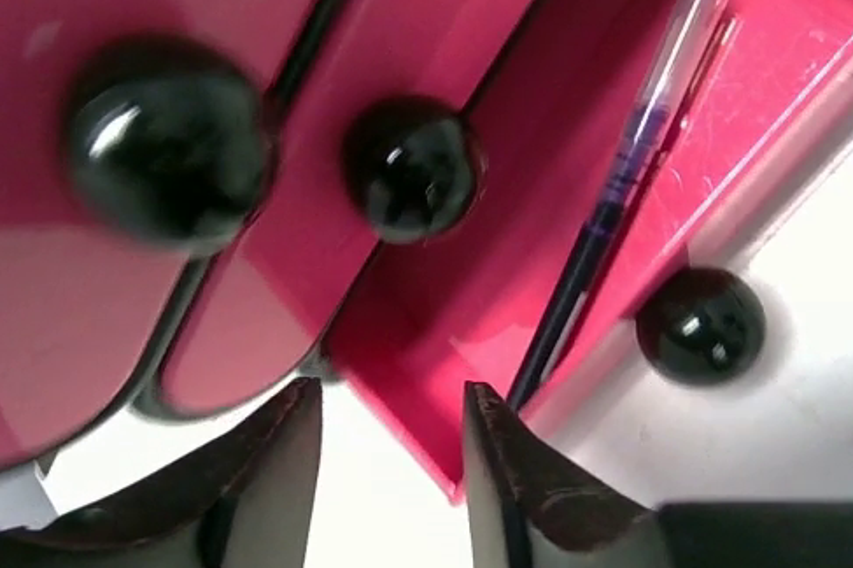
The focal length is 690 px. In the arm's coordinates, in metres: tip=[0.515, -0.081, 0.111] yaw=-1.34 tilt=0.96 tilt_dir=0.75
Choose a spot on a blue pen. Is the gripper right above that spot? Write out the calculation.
Blue pen: pixel (697, 13)
Going straight down, the gripper lands at: (543, 354)
Error right in the image ≈ 0.044 m
Error up in the image ≈ 0.091 m
Image right, in the arm's axes = (cos(yaw), sin(yaw)) = (cos(-1.34), sin(-1.34)) = (0.229, -0.973)
Image up, in the arm's axes = (-sin(yaw), cos(yaw)) = (0.973, 0.229)
Move = error right × image right + error up × image up = 0.044 × (0.229, -0.973) + 0.091 × (0.973, 0.229) = (0.099, -0.022) m
Target = tip + move = (0.515, -0.081) + (0.099, -0.022) = (0.614, -0.103) m
Length of the move = √(0.099² + (-0.022)²) = 0.101 m
Lined up (within 0.02 m)? 0.101 ≥ 0.02, so no
